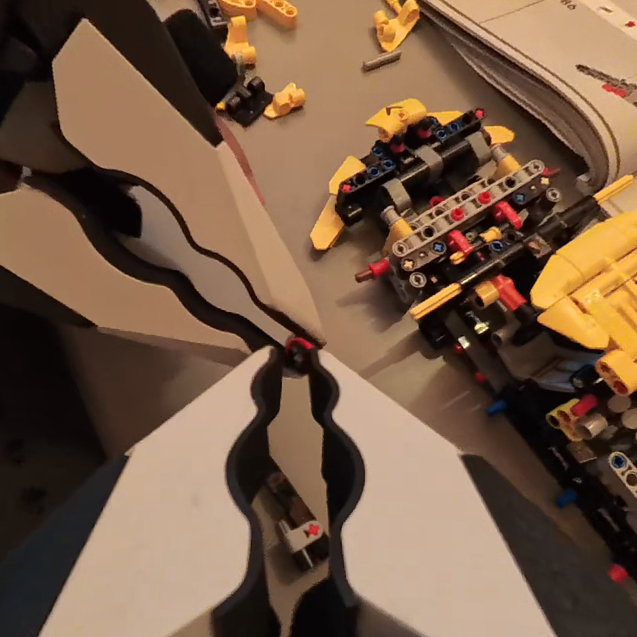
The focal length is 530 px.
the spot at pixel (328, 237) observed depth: 0.262 m
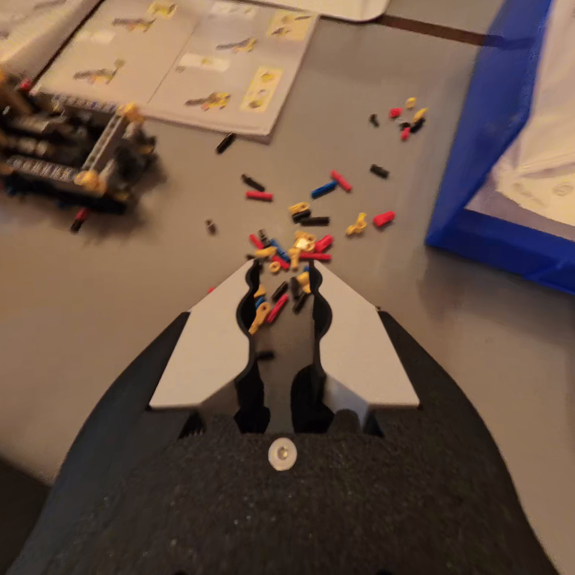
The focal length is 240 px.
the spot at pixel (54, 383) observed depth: 0.166 m
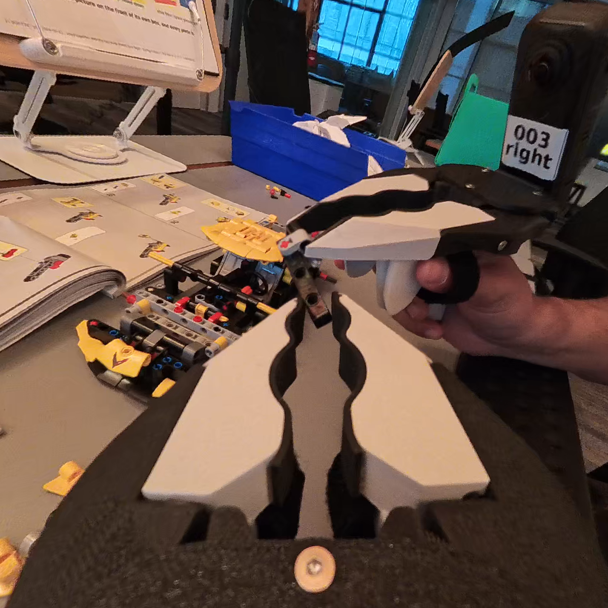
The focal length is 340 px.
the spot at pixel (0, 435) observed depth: 0.180 m
